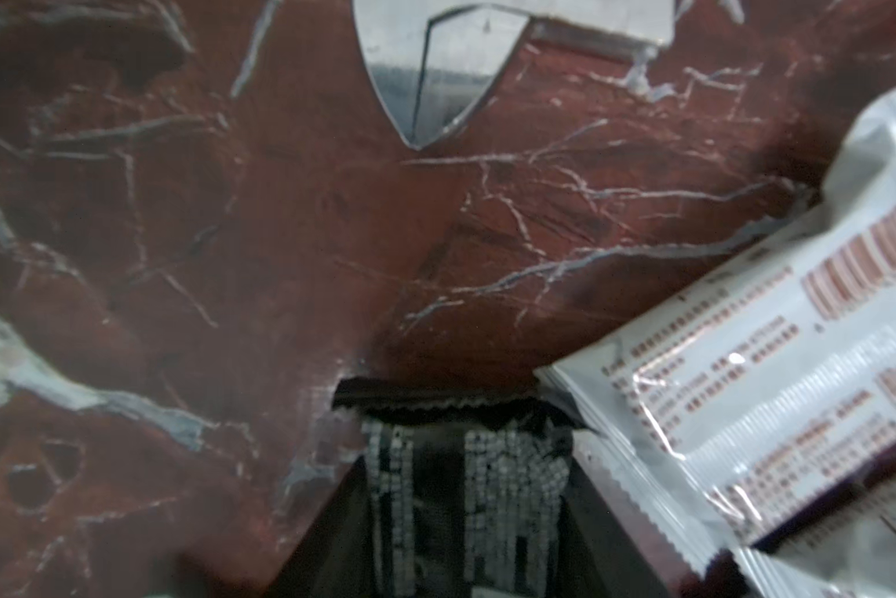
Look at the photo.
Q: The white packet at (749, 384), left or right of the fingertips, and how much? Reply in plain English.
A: Should be 2.2 in to the right.
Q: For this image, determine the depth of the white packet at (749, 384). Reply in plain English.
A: Estimated at 3.0 in.
